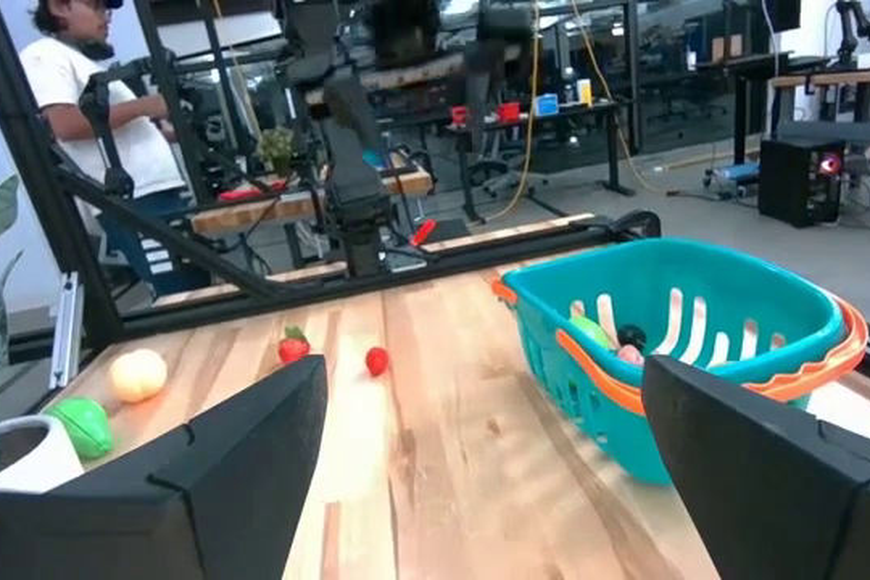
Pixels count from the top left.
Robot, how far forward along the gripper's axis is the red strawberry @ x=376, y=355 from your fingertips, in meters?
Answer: 0.360 m.
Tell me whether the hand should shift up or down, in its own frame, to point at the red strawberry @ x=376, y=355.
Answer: Down.
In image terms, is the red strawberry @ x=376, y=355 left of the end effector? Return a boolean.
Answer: True
